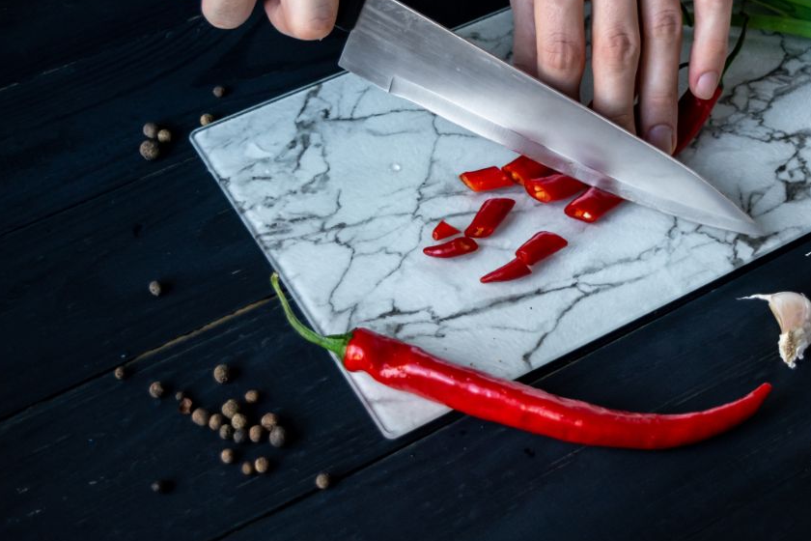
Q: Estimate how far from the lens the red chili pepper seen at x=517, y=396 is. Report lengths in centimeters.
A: approximately 57.5 cm
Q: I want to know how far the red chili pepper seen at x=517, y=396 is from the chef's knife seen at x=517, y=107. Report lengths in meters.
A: approximately 0.116 m
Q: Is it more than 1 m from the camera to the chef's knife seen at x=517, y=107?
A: no
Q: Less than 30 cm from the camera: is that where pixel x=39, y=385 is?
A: no
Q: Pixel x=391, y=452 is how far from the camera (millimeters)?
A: approximately 577 mm
